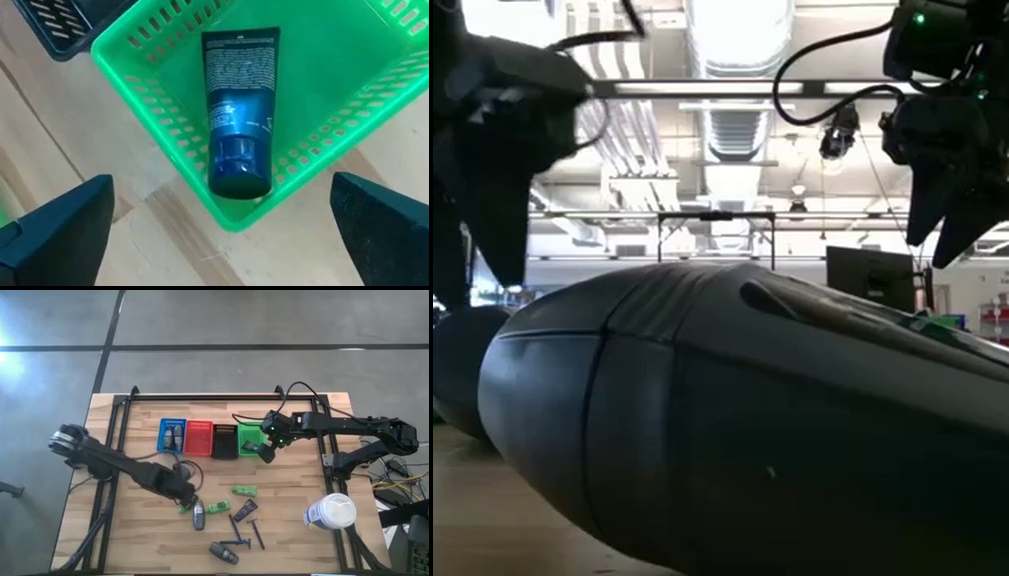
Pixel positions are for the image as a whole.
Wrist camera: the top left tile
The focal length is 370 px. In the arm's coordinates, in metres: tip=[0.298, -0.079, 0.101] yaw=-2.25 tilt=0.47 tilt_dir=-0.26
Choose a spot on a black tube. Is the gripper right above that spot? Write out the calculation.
Black tube: pixel (238, 110)
Going straight down, the gripper lands at: (244, 185)
Gap right in the image: about -0.003 m
Gap up in the image: about 0.034 m
Image right, in the arm's axes = (cos(yaw), sin(yaw)) = (cos(-2.25), sin(-2.25)) = (-0.628, -0.778)
Image up, in the arm's axes = (-sin(yaw), cos(yaw)) = (0.778, -0.628)
Move = gap right * image right + gap up * image up = -0.003 * (-0.628, -0.778) + 0.034 * (0.778, -0.628) = (0.028, -0.019) m
New position = tip + move = (0.298, -0.079) + (0.028, -0.019) = (0.326, -0.098) m
Distance to move = sqrt(0.028^2 + (-0.019)^2) = 0.034 m
Lined up (within 0.02 m)? 0.034 >= 0.02, so no
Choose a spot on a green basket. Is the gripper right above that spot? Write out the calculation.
Green basket: pixel (424, 33)
Going straight down, the gripper lands at: (244, 185)
Gap right in the image: about 0.090 m
Gap up in the image: about 0.076 m
Image right, in the arm's axes = (cos(yaw), sin(yaw)) = (cos(-2.25), sin(-2.25)) = (-0.628, -0.778)
Image up, in the arm's axes = (-sin(yaw), cos(yaw)) = (0.778, -0.628)
Move = gap right * image right + gap up * image up = 0.090 * (-0.628, -0.778) + 0.076 * (0.778, -0.628) = (0.003, -0.118) m
New position = tip + move = (0.298, -0.079) + (0.003, -0.118) = (0.301, -0.197) m
Distance to move = sqrt(0.003^2 + (-0.118)^2) = 0.118 m
Lined up (within 0.02 m)? 0.118 >= 0.02, so no
